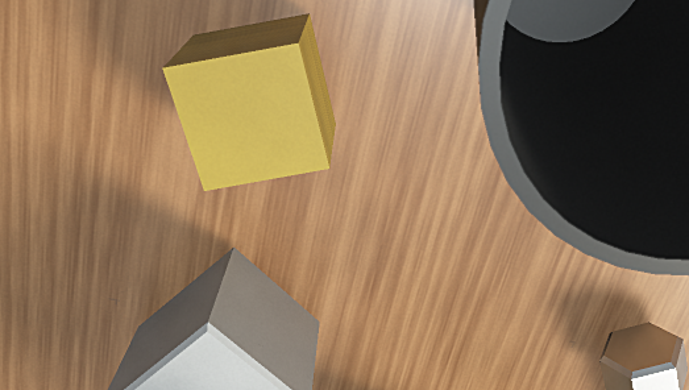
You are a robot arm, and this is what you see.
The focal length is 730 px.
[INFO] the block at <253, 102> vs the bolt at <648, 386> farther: the bolt
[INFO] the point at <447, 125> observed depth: 0.219 m
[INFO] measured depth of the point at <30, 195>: 0.235 m
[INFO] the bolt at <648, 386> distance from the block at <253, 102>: 0.154 m
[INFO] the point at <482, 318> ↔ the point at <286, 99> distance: 0.112 m
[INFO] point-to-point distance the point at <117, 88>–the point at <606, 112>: 0.137 m
